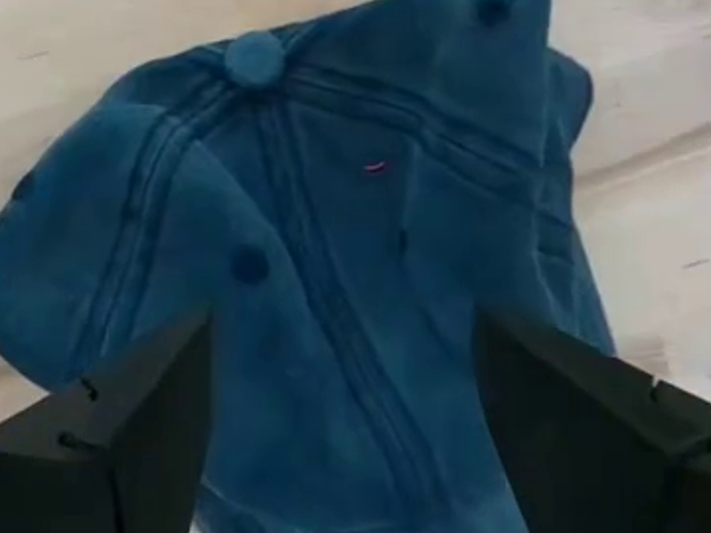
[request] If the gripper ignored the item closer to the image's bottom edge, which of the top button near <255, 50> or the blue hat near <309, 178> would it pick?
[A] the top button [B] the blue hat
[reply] [A]
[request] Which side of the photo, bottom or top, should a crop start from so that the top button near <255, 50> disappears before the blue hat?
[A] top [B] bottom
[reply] [A]
